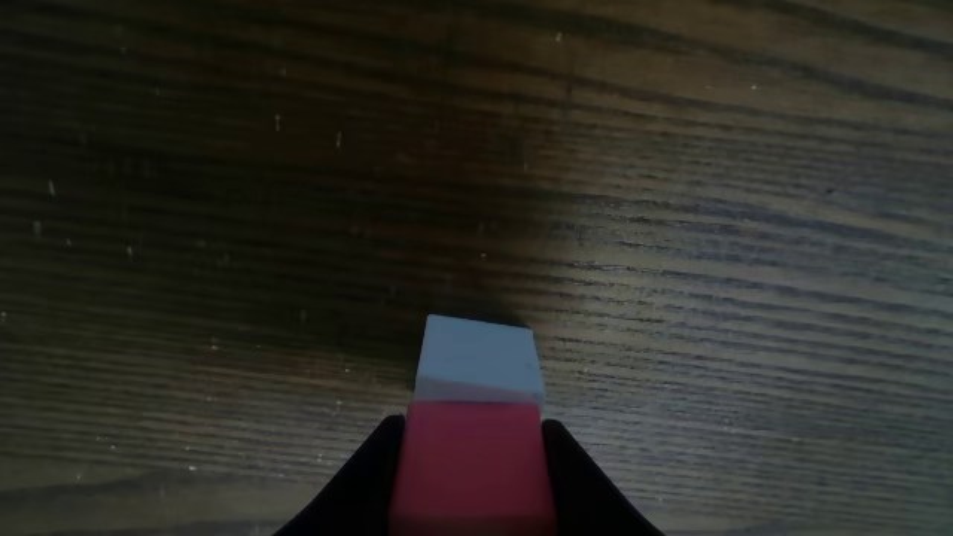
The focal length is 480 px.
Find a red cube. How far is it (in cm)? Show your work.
Location: (471, 486)
Opposite edges: (398, 468), (545, 468)
Size in the image = 545 - 398 = 147 px
Physical size: about 2.3 cm
Distance from the camera = focal length * physical size / size in the image = 480 * 2.3 / 147 = 7.5 cm
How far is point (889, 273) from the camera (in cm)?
11.4
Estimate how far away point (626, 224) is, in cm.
10.9
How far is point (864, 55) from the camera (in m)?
0.10
